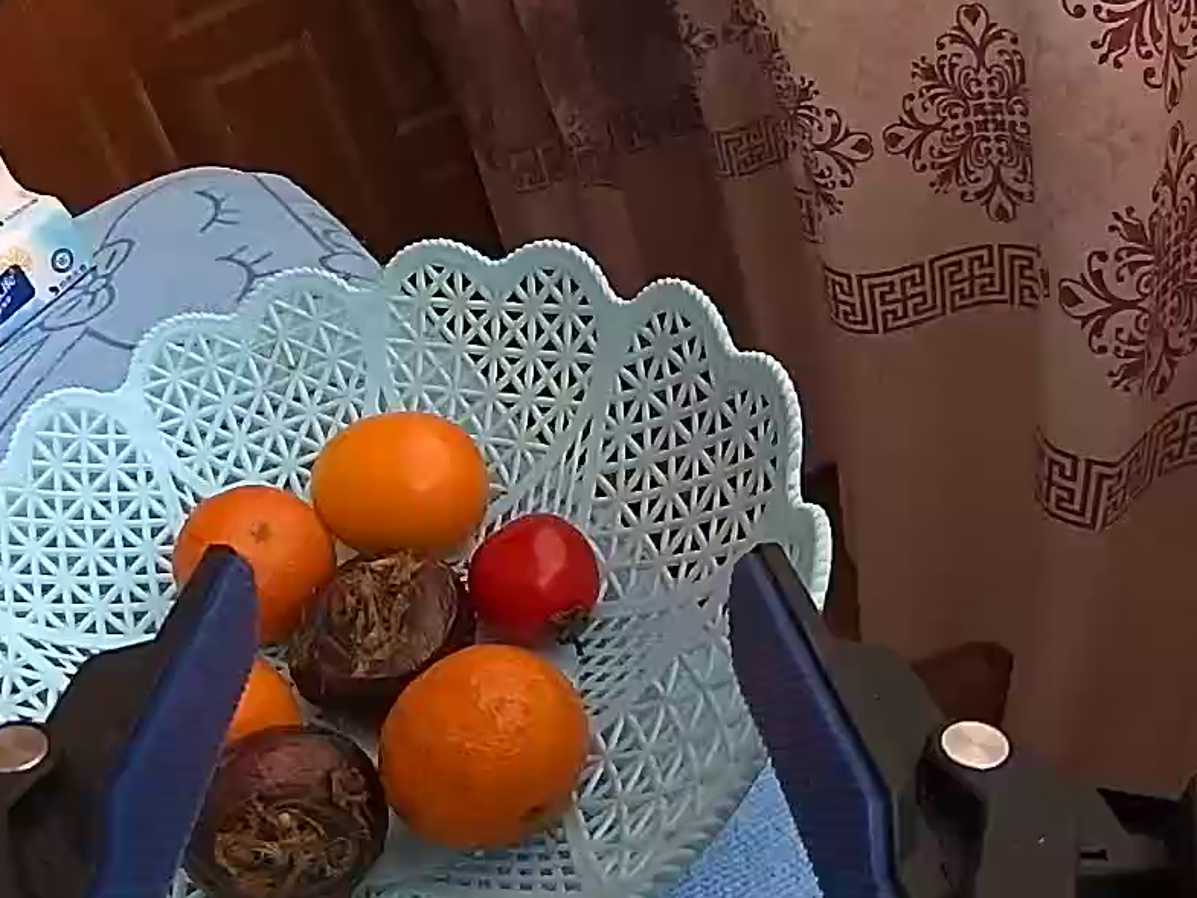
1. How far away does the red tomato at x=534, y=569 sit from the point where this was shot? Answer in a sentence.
The range from the camera to the red tomato at x=534, y=569 is 19.3 cm.
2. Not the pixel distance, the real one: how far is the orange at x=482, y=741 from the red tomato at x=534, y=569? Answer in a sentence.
The distance from the orange at x=482, y=741 to the red tomato at x=534, y=569 is 5.1 cm.
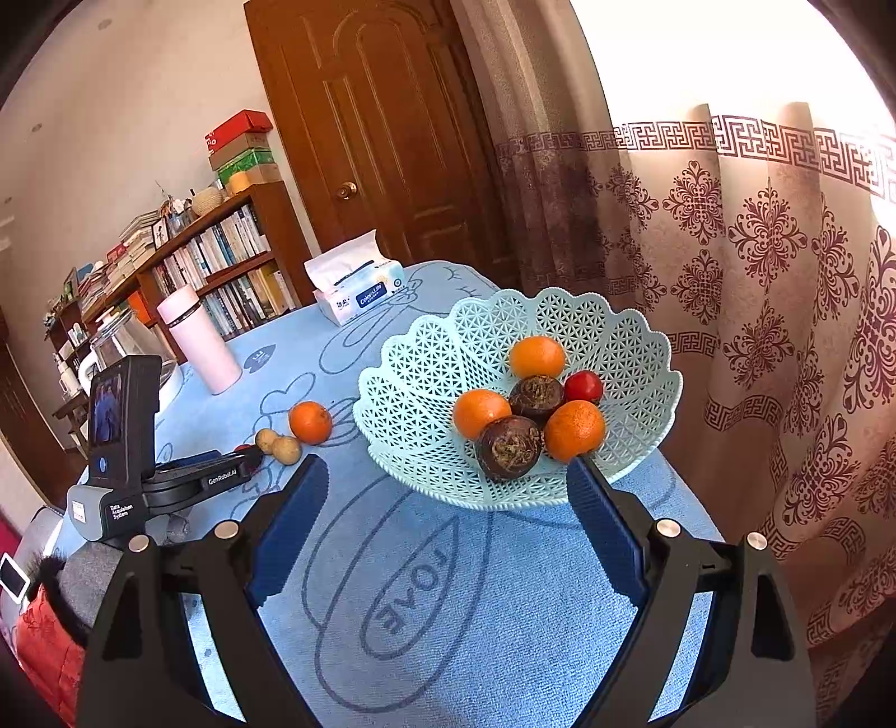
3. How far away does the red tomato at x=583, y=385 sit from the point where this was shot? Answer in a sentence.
The range from the camera to the red tomato at x=583, y=385 is 22.8 cm.
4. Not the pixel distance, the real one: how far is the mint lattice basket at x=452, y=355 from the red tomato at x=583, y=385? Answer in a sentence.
The distance from the mint lattice basket at x=452, y=355 to the red tomato at x=583, y=385 is 11.7 cm.
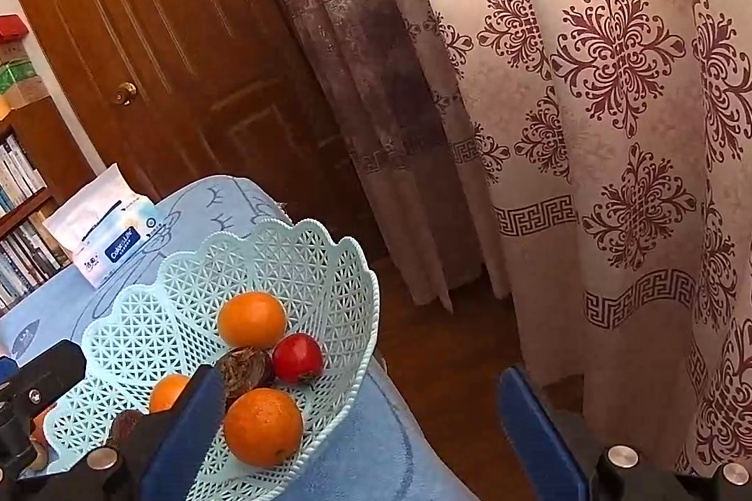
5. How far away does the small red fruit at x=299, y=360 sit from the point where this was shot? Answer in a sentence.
The range from the camera to the small red fruit at x=299, y=360 is 22.3 cm.
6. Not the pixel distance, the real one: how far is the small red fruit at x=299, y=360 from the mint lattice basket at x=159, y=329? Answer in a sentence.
The distance from the small red fruit at x=299, y=360 to the mint lattice basket at x=159, y=329 is 12.8 cm.
